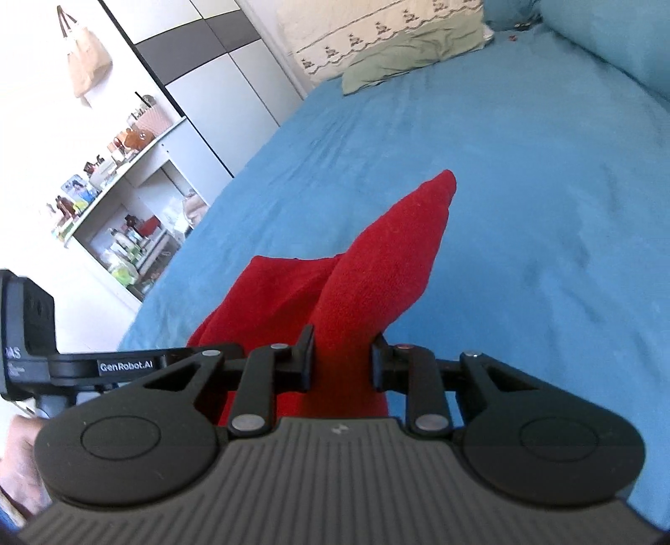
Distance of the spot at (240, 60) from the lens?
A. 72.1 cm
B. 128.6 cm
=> B.
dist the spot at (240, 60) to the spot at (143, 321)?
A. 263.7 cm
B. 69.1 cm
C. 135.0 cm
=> C.
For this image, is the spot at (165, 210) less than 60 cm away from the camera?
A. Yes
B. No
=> B.
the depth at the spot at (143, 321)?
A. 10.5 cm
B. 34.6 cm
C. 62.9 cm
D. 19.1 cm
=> C.
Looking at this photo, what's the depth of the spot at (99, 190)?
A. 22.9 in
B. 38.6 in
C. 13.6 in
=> B.
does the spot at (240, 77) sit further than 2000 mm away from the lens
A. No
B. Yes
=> A.
